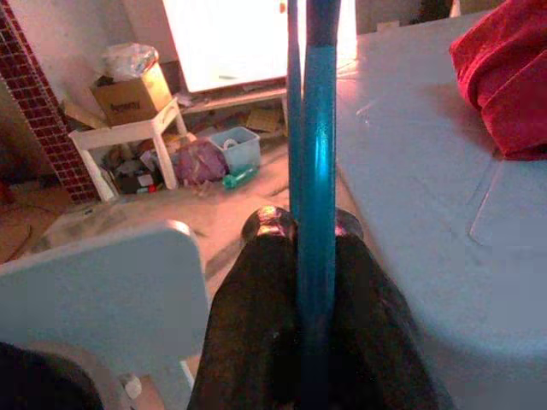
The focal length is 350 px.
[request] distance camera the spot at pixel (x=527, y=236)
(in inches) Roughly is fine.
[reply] About 5in from the camera.
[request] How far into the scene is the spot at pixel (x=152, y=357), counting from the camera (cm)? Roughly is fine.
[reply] Close to 43cm.
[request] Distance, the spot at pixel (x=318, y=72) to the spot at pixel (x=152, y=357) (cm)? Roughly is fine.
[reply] That's roughly 45cm.
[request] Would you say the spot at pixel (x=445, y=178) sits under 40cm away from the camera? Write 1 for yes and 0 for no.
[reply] 1
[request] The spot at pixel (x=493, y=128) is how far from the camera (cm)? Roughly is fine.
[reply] It's 19cm away.
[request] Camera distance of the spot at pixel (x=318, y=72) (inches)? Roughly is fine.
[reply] Depth: 3in.
